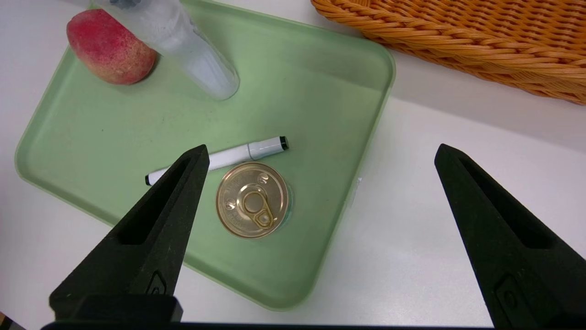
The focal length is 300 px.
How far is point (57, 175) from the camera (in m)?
0.34
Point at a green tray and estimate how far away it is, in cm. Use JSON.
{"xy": [108, 132], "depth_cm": 34.1}
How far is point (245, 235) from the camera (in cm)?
25.3
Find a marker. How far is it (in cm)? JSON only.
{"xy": [255, 150], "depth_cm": 28.6}
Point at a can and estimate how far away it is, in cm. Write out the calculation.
Pixel: (253, 195)
Opposite edges: (220, 220), (284, 181)
Size in pixels = sqrt((284 - 220)^2 + (220 - 181)^2) = 75 px
Physical size ≈ 6.6 cm
Depth = focal length * physical size / size in pixels = 300 * 6.6 / 75 = 26.4 cm
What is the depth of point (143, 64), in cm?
31.9
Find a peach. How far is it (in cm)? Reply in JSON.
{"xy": [116, 56], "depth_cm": 29.3}
